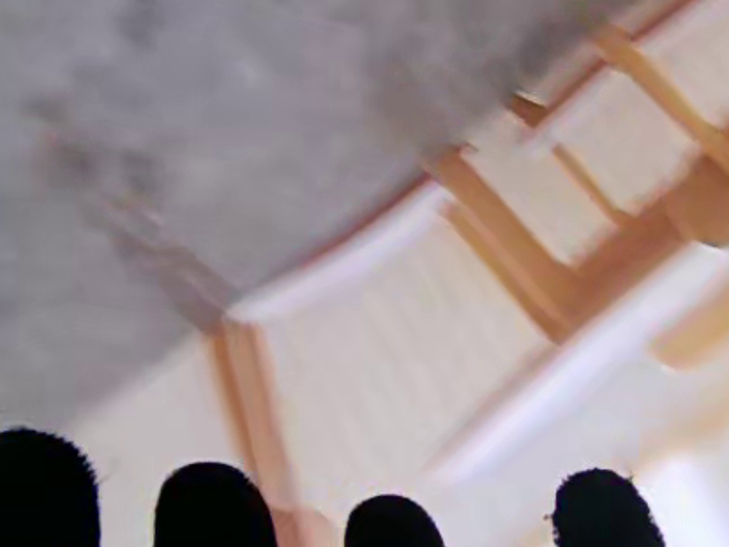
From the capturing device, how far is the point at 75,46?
0.858 ft

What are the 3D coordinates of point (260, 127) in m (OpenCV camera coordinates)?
(-0.034, -0.050, 0.347)

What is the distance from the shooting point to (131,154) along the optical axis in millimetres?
319

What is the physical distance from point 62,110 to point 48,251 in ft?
0.24

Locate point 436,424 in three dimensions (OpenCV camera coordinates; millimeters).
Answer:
(34, 67, 428)

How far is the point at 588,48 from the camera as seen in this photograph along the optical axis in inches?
17.04

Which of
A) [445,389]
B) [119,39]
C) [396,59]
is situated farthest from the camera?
[445,389]

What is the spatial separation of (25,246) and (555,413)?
209 millimetres

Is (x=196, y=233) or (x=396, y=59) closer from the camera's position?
(x=396, y=59)

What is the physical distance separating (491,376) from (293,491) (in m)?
0.10

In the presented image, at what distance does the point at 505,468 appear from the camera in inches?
15.91

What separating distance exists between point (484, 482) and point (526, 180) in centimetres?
13.7

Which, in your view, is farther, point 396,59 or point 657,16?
point 657,16

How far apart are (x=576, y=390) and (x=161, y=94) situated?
0.20 m

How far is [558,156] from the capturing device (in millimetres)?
433

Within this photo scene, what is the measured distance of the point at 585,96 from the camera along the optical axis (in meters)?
0.43

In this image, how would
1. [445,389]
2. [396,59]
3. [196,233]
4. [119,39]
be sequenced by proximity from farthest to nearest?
[445,389]
[196,233]
[396,59]
[119,39]

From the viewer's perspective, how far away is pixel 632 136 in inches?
16.38

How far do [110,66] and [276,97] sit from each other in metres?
0.07

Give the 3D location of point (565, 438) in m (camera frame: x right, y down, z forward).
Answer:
(0.084, 0.069, 0.392)

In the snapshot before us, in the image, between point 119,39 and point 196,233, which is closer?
point 119,39

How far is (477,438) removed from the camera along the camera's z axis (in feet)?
1.36

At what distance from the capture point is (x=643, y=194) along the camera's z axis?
40.3 cm
